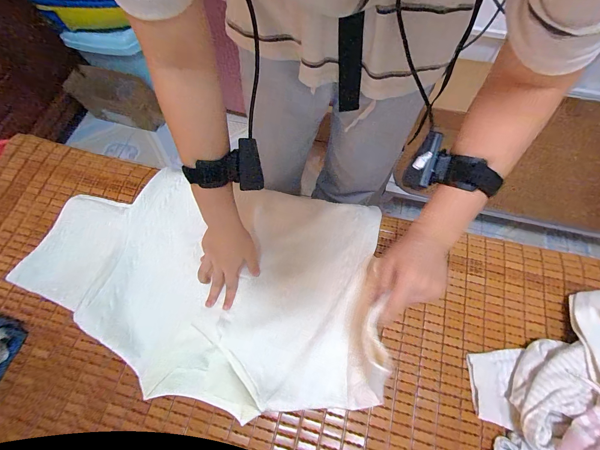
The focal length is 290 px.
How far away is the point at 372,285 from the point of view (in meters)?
0.447

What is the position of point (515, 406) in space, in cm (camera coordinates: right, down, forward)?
(30.5, 25.7, 39.4)

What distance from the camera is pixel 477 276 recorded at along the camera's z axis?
48.9 centimetres

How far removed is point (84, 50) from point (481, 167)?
1.446 meters

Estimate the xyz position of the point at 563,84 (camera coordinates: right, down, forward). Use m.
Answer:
(0.250, -0.133, 0.266)

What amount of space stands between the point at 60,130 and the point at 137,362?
128.4cm

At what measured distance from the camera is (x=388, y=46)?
358 millimetres

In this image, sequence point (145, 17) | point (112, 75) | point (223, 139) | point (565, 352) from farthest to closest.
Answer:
1. point (112, 75)
2. point (565, 352)
3. point (223, 139)
4. point (145, 17)

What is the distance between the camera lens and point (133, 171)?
602mm

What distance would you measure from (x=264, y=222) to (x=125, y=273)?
25.7 centimetres

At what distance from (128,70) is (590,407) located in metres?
1.701

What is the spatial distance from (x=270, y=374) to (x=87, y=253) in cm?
39.0

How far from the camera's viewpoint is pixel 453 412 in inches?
16.29

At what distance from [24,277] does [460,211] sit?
67.9cm

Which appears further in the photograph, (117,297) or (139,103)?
(139,103)

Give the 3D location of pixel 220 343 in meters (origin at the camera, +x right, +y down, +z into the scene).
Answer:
(-0.126, 0.190, 0.458)

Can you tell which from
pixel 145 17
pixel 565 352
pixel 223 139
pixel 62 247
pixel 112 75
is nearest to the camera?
pixel 145 17

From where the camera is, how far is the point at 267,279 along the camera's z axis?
1.646 feet

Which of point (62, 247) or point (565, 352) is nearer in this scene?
point (565, 352)

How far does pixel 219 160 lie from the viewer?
0.375 m

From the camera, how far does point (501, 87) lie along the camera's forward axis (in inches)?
11.55

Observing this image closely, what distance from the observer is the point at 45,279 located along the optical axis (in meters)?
0.496

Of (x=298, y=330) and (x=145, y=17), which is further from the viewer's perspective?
(x=298, y=330)
